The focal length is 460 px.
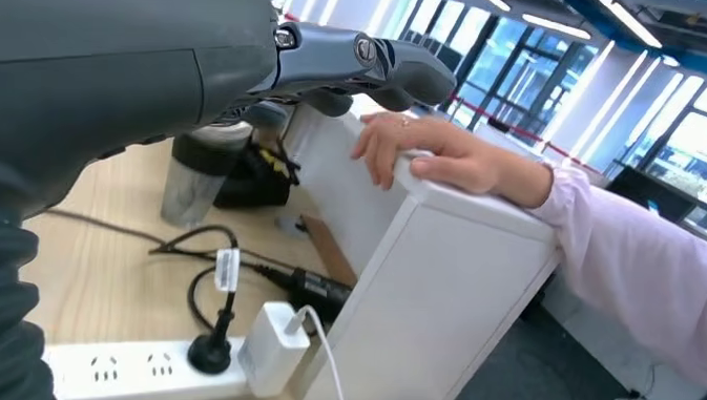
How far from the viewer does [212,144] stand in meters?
0.559

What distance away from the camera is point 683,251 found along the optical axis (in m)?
0.435

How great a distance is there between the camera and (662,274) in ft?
1.439

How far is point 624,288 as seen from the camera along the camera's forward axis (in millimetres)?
449

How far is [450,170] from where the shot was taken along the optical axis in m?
0.381

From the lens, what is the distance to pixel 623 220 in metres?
0.436

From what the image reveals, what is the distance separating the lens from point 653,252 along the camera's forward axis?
43.6 cm
